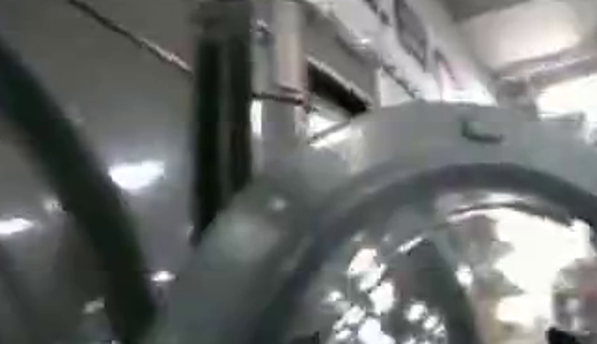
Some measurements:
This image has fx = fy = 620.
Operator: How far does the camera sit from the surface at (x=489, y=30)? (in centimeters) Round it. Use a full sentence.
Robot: The surface at (x=489, y=30) sits 564 centimeters from the camera.
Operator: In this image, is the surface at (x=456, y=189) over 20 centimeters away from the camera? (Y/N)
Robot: Y.
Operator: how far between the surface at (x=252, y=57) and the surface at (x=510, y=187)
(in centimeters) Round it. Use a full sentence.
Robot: The distance from the surface at (x=252, y=57) to the surface at (x=510, y=187) is 28 centimeters.
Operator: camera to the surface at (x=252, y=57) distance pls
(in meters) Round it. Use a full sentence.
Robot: The range from the camera to the surface at (x=252, y=57) is 0.61 meters.
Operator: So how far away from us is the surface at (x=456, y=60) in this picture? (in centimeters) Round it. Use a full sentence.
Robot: The surface at (x=456, y=60) has a depth from the camera of 527 centimeters.
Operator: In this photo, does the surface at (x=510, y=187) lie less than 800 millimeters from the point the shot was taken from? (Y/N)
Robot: Y.
